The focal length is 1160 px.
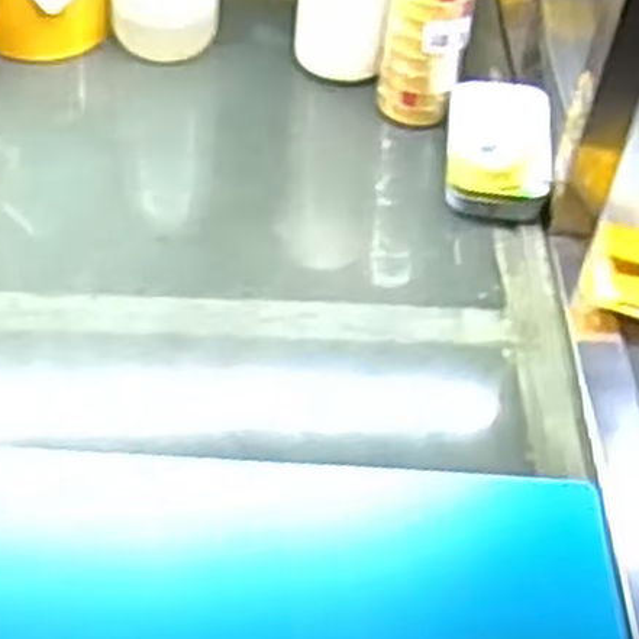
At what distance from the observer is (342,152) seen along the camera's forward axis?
83.3 cm

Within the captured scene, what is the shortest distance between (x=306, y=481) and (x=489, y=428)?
10.0 cm

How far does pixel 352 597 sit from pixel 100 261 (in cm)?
24.5

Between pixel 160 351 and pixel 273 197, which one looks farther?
pixel 273 197

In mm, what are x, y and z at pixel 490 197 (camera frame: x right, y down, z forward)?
(102, -72, 696)

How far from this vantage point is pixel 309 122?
2.717 feet

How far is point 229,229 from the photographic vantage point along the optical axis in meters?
0.900

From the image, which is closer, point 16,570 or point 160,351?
point 16,570

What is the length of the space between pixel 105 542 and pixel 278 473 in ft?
0.310

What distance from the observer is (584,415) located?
2.021ft

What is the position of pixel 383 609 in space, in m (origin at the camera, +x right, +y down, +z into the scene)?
(0.030, 0.137, 0.540)

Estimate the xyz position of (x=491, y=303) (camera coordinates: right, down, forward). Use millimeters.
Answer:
(99, -9, 670)

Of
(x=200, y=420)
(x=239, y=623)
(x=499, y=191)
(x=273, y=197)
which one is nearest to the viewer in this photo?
(x=239, y=623)

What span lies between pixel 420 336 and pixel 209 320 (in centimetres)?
11.9

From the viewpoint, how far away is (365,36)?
2.464ft

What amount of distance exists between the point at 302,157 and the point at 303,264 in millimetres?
90

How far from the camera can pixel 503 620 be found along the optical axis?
1.714 ft

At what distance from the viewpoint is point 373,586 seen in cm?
54.9

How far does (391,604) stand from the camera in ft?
1.774

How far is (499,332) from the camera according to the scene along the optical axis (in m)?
0.655

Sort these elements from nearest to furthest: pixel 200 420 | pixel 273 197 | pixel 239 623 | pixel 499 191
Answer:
pixel 239 623
pixel 200 420
pixel 499 191
pixel 273 197

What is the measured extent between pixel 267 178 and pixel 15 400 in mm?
331

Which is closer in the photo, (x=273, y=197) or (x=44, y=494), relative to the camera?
(x=44, y=494)
